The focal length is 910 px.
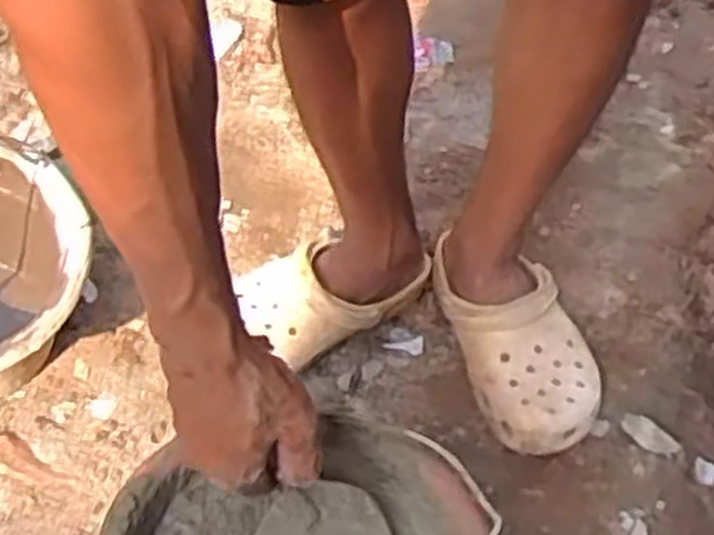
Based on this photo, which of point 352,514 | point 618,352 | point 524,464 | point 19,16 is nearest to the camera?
point 19,16

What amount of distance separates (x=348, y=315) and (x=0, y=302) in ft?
1.122

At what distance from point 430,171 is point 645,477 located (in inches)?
16.57

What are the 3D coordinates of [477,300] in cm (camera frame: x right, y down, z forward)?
(10.7, 2.9, 83.9)

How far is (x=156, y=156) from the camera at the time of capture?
40.0 centimetres

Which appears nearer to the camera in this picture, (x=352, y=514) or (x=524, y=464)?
(x=352, y=514)

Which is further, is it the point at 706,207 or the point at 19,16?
the point at 706,207

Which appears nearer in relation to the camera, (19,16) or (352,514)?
(19,16)

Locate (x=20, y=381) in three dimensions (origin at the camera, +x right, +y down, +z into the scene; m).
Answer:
(-0.313, 0.106, 0.816)

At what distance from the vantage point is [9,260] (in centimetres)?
86.1

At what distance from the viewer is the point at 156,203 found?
1.352ft

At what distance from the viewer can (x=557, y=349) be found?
84.8 cm

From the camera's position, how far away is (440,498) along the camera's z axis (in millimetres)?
608

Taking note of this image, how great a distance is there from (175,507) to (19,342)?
19.2 cm

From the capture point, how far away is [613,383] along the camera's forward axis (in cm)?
87.0

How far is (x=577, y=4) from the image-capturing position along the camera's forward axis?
65.6 centimetres

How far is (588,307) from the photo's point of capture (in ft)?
3.038

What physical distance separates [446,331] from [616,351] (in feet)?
0.518

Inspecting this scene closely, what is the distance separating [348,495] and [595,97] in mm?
349

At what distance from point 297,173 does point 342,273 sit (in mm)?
254

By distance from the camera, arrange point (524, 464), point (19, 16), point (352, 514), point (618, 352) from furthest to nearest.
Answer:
point (618, 352) > point (524, 464) > point (352, 514) > point (19, 16)

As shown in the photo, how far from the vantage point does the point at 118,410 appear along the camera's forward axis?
32.00 inches

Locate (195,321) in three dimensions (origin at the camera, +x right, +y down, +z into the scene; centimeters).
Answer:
(-8.2, 2.7, 45.3)
